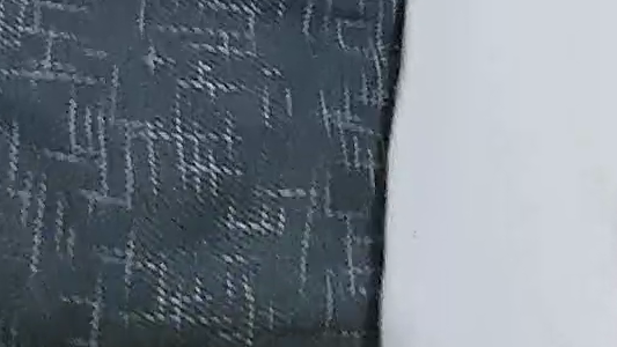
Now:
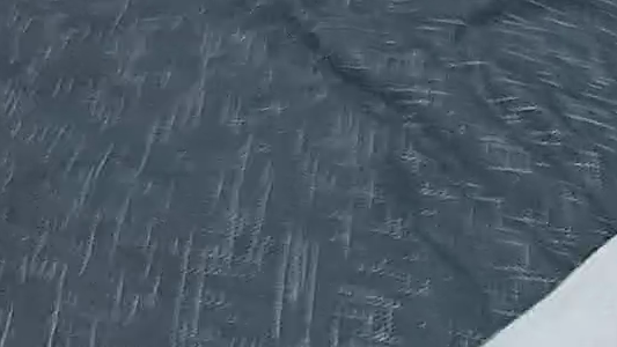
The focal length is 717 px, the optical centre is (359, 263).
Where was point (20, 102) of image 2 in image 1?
out of view
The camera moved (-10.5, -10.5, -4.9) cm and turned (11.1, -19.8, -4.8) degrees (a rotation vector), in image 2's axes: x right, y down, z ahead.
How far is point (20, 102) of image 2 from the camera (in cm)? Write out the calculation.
In image 1: out of view, so can't triangulate
Estimated depth ≈ 19.0 cm
